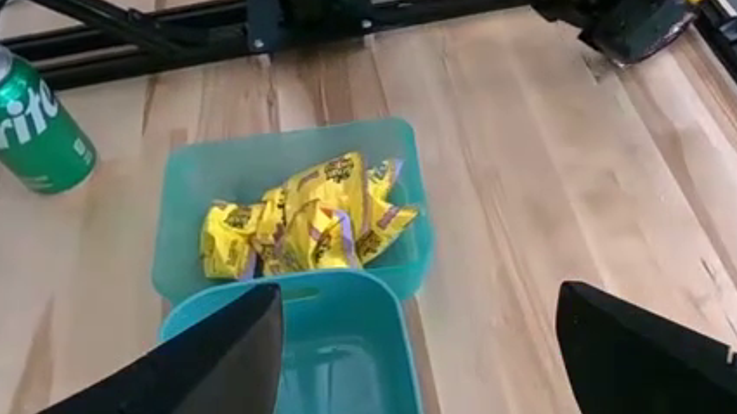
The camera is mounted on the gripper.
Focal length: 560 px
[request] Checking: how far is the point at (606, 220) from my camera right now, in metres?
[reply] 0.432 metres from the camera.
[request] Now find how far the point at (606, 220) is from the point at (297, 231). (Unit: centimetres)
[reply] My estimate is 23.8 centimetres.
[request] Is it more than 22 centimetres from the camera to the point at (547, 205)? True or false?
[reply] True.
